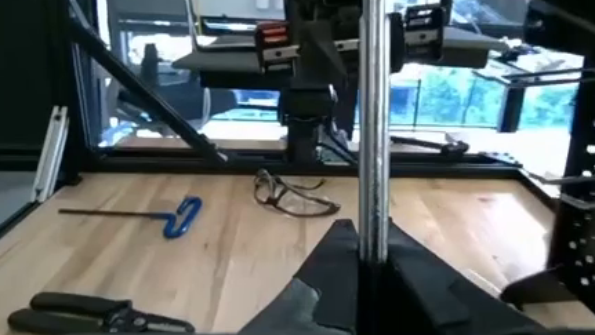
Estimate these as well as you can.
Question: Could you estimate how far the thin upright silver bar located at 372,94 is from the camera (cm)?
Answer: It's 8.7 centimeters away.

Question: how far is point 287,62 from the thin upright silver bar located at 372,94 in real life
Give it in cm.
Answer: About 36.7 centimeters apart.

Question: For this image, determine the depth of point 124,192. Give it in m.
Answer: Roughly 0.667 meters from the viewpoint.

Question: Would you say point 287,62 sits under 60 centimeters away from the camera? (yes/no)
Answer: yes

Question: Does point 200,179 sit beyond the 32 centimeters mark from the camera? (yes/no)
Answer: yes

